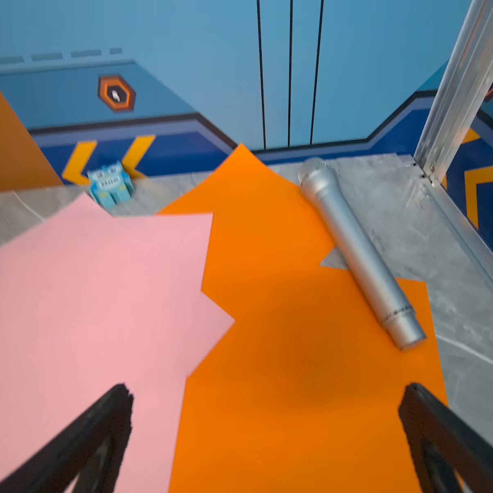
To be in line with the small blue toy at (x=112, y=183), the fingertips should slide 222 mm to the left.
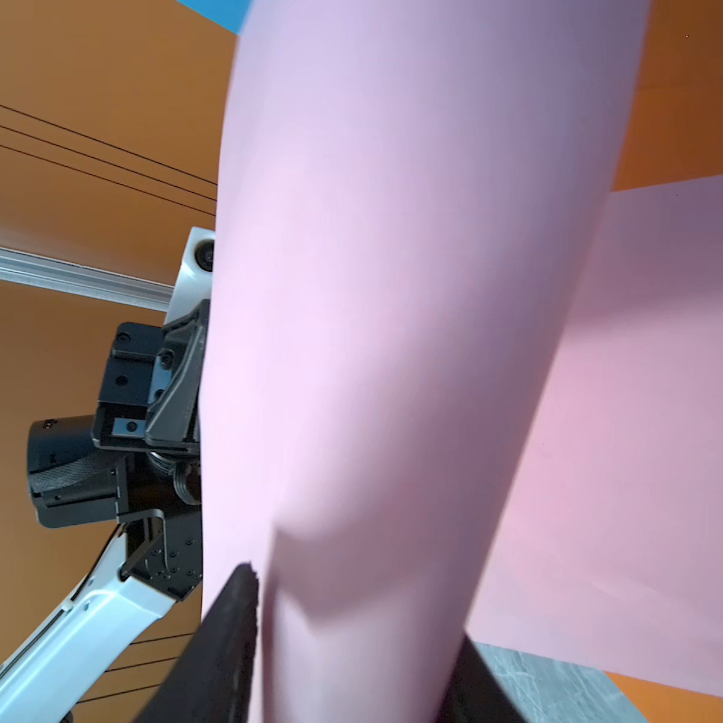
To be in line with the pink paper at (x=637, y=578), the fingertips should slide 159 mm to the right.
